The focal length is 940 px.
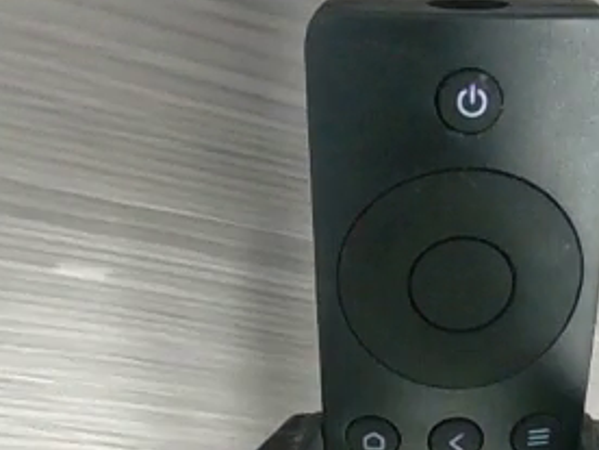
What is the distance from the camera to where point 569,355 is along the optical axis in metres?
0.122

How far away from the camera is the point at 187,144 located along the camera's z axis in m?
0.176

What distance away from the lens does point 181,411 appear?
0.651 feet

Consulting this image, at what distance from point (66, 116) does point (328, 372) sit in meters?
0.071

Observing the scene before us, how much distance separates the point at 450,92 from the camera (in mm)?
110

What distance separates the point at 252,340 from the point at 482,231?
0.089 meters

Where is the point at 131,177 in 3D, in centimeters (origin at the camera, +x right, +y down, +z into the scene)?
(-2.9, -0.8, 17.6)

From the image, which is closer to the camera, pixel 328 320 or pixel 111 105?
pixel 328 320

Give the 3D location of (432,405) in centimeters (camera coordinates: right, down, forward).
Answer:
(1.8, 2.5, 12.7)

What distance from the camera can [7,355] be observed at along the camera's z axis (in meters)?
0.183

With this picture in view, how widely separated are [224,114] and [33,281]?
0.046 m

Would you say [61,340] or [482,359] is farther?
[61,340]

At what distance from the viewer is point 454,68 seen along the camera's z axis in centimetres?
10.9

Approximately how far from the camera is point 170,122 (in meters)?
0.174

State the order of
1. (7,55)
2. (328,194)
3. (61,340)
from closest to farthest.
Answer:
(328,194) → (7,55) → (61,340)

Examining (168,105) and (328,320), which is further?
(168,105)

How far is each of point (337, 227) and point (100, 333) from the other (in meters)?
0.083

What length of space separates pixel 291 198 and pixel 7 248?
2.02 inches

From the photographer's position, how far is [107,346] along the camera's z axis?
188mm

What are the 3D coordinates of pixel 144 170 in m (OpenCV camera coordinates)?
(-0.027, -0.009, 0.176)

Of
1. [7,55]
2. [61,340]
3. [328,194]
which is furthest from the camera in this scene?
[61,340]

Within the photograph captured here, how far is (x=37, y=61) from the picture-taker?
16.4 centimetres
